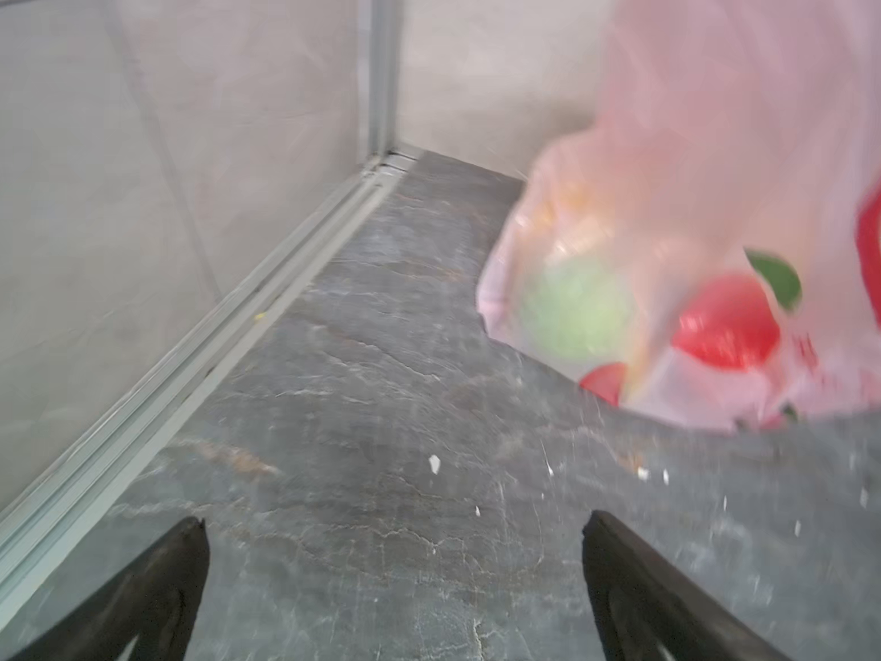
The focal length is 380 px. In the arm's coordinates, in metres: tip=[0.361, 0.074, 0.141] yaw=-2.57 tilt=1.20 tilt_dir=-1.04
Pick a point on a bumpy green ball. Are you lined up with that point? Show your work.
Bumpy green ball: at (577, 314)
Going straight down, the gripper lands at: (367, 620)
Offset right in the picture ~ 0.123 m
Offset up in the picture ~ 0.139 m
Picture right, in the arm's axes = (cos(yaw), sin(yaw)) = (cos(-2.57), sin(-2.57)) = (-0.841, -0.541)
Picture up, in the arm's axes = (-sin(yaw), cos(yaw)) = (0.541, -0.841)
Move = offset right * picture right + offset up * picture up = 0.123 * (-0.841, -0.541) + 0.139 * (0.541, -0.841) = (-0.028, -0.183) m
New position = tip + move = (0.361, 0.074) + (-0.028, -0.183) = (0.333, -0.109) m
Distance to move = sqrt((-0.028)**2 + (-0.183)**2) = 0.185 m
Lined up (within 0.02 m)? 0.185 >= 0.02, so no
